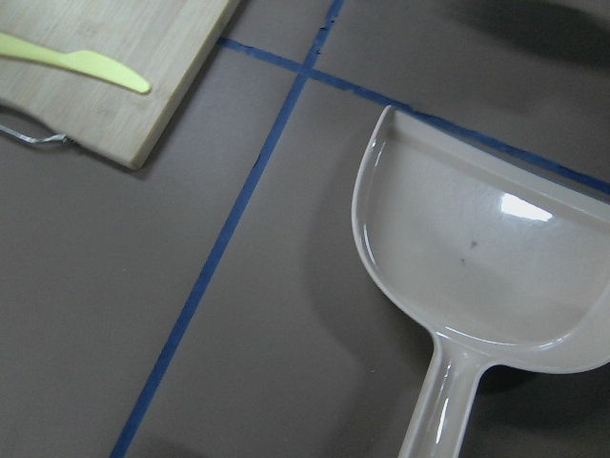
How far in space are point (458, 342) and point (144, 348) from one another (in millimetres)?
234

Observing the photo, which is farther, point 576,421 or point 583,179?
point 583,179

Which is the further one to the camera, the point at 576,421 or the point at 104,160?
the point at 104,160

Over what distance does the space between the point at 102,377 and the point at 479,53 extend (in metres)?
0.421

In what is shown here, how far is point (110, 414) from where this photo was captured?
1.080 feet

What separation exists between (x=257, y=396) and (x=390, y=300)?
0.408ft

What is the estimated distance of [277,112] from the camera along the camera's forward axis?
1.281 ft

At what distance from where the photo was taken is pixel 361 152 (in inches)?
14.92

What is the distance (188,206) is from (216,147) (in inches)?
2.26

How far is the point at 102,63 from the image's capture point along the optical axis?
1.276ft

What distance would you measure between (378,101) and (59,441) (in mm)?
371

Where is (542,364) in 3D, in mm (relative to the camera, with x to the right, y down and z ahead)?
(165, 92, 307)

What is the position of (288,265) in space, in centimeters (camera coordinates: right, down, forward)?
(-1.4, 2.7, 35.6)

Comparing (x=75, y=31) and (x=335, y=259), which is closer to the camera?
(x=335, y=259)

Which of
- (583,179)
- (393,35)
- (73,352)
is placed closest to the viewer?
(73,352)

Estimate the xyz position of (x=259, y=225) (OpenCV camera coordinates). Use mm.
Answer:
(-38, -5, 365)

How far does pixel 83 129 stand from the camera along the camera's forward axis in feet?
1.228

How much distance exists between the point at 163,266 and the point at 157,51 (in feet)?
0.629

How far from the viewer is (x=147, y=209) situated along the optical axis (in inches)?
14.50

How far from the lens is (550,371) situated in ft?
0.995

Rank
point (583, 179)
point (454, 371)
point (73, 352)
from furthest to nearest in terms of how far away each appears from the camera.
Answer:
point (583, 179) → point (73, 352) → point (454, 371)

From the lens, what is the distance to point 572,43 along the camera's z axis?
16.02 inches

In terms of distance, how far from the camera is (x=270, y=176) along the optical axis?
37.5 cm
